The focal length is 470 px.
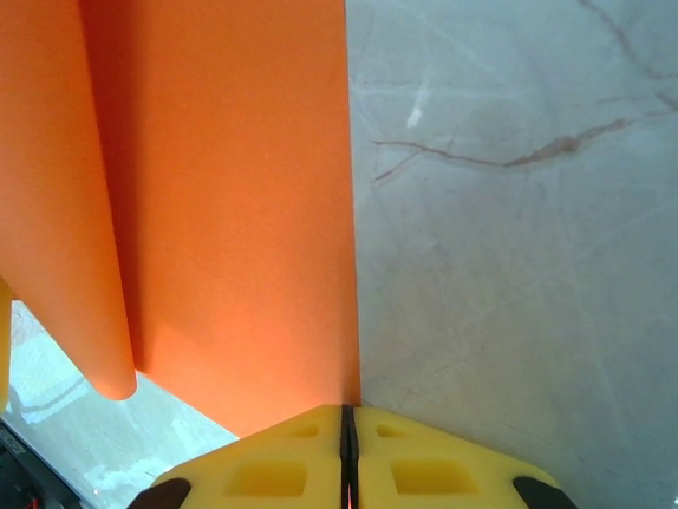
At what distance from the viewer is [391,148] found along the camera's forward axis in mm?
62

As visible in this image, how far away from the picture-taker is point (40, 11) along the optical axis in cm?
7.9

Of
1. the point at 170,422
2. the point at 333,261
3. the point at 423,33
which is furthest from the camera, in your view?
the point at 170,422

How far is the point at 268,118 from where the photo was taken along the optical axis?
0.072m

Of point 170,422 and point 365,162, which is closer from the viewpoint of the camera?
point 365,162

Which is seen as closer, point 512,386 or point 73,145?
point 512,386

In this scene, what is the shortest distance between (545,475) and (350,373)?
0.118 feet

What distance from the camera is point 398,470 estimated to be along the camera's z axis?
0.226 ft

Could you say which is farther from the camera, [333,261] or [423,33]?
[333,261]

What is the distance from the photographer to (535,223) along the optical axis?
0.180 ft

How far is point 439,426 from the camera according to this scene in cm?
7.9

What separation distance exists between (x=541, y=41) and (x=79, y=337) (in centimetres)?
12.6

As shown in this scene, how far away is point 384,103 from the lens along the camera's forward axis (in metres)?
0.060

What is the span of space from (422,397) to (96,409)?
183 mm

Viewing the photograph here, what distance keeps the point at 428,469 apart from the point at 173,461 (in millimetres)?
134

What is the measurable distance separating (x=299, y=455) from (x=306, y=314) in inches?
1.01

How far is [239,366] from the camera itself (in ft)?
0.363

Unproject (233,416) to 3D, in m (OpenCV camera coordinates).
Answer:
(-0.028, 0.043, 0.124)

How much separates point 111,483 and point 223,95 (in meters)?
0.253

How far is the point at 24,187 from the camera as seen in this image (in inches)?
3.60

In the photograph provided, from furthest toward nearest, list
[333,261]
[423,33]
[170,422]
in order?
[170,422]
[333,261]
[423,33]

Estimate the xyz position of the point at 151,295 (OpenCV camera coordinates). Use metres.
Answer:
(-0.049, 0.011, 0.121)

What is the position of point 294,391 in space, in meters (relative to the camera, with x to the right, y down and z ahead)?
(-0.010, 0.030, 0.101)
